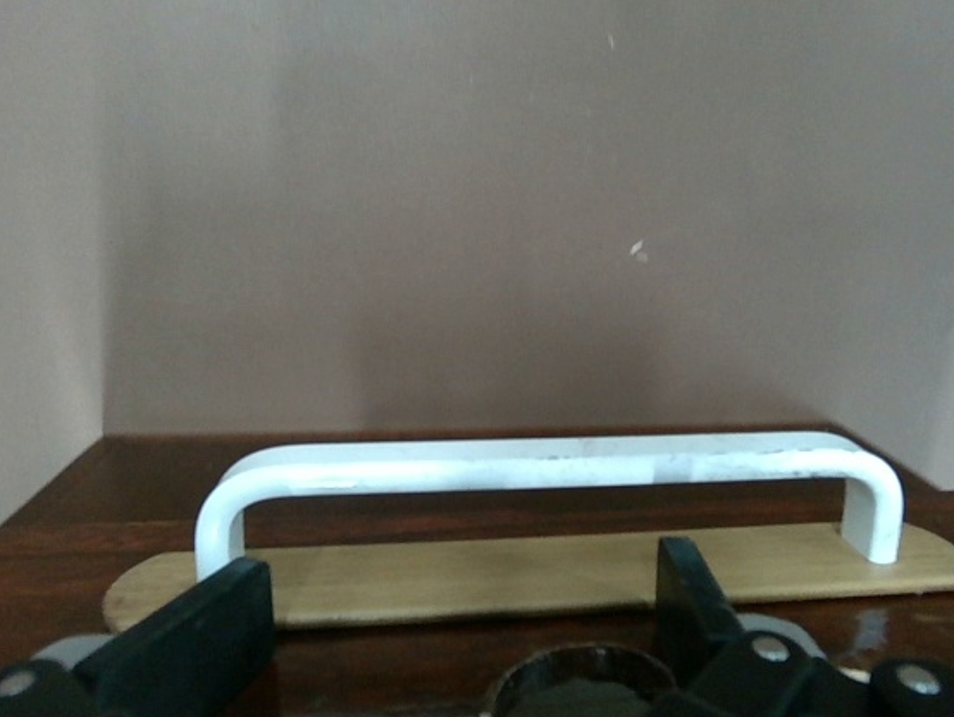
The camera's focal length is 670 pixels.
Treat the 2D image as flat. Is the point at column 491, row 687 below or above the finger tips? below
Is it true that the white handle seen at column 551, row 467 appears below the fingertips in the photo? no
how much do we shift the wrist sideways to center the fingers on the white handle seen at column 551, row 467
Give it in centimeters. right 2.1
